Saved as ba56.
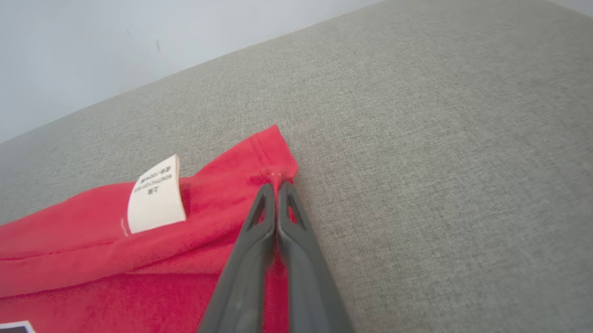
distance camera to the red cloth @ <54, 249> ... 14.4cm
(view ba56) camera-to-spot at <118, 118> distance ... 26.9cm
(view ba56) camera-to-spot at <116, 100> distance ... 32.3cm
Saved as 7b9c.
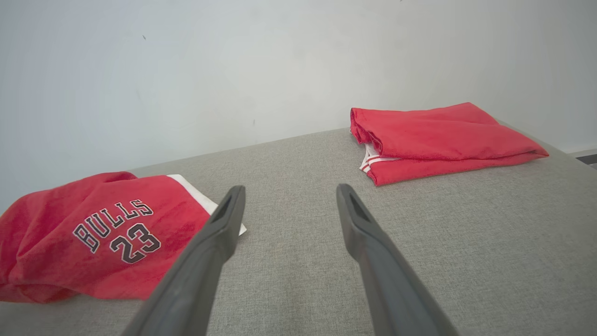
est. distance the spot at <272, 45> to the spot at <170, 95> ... 28.9cm
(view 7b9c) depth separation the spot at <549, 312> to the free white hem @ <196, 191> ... 9.7cm
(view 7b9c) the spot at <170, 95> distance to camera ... 57.5cm
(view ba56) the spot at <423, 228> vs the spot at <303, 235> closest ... the spot at <303, 235>
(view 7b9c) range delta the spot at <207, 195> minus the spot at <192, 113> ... -27.2cm
